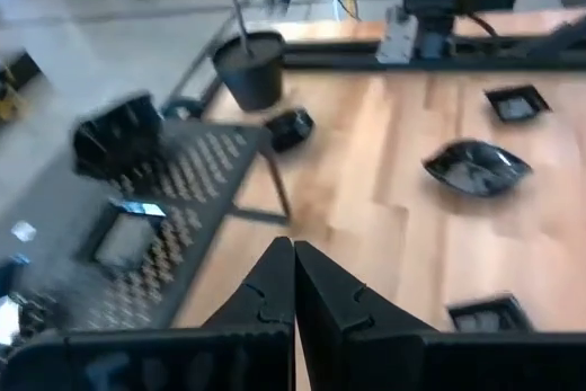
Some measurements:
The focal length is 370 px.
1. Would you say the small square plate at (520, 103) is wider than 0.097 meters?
no
